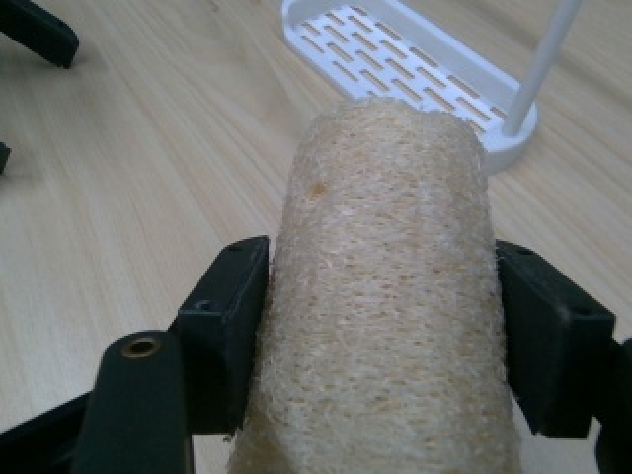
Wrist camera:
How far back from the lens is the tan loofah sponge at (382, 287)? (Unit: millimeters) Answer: 68 millimeters.
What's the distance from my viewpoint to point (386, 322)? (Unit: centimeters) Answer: 6.5 centimeters.
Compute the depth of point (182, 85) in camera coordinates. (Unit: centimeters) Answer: 23.8 centimeters.
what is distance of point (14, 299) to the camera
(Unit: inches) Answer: 6.8 inches.
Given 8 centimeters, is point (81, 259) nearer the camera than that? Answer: No.
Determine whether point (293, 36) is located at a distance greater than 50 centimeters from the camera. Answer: No.
